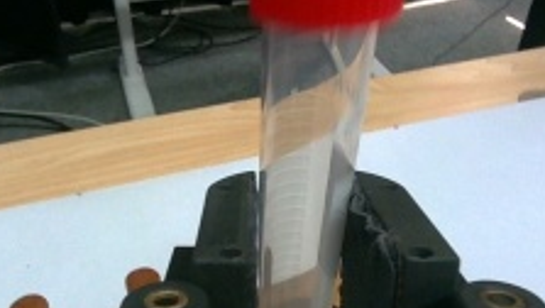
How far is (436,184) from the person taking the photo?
0.992ft

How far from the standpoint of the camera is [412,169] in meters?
0.313

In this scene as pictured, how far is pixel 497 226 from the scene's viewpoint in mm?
275

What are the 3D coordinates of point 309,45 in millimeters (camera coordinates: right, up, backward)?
(5, 14, -70)

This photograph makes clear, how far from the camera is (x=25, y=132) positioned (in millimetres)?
1436

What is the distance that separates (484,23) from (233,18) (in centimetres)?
95.7

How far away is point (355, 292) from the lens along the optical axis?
0.290 feet

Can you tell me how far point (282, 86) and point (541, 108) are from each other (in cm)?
35.4

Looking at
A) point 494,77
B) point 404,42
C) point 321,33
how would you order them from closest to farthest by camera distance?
point 321,33 → point 494,77 → point 404,42

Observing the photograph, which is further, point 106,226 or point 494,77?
point 494,77

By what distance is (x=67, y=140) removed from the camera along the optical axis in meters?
0.361

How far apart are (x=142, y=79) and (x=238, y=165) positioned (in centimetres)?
138.7

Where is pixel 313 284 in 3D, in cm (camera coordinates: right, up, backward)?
(0.7, -2.2, -8.9)

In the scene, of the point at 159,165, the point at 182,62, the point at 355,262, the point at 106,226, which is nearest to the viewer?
the point at 355,262

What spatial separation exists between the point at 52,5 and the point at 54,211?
127.5 cm

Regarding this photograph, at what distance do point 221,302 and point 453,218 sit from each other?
0.750 feet

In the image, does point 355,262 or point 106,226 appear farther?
point 106,226

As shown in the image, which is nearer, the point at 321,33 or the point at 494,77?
the point at 321,33

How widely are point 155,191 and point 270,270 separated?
0.211 metres

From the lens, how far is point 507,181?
30.6 centimetres

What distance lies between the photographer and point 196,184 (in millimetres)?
297

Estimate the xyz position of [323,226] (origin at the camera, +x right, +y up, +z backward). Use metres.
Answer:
(0.008, -0.012, -0.084)

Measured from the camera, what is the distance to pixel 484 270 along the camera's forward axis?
25.0cm
